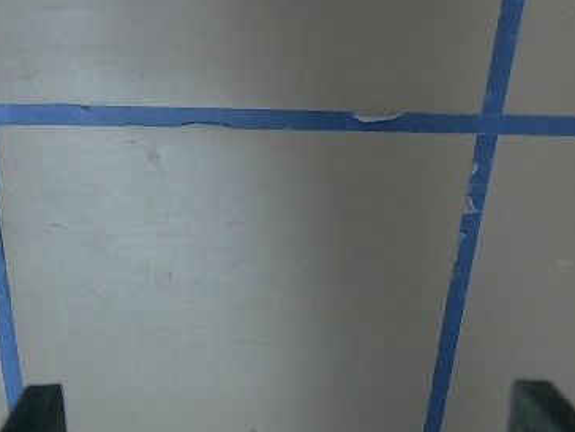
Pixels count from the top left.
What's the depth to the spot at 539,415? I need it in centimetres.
13.3 cm.
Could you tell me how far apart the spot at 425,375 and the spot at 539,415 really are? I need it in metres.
0.288 m.
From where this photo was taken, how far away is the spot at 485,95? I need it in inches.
13.6 in.
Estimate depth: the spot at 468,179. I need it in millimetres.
364 mm.
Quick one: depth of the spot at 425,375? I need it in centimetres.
41.4 cm.
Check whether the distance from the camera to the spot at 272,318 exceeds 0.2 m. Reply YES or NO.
YES.
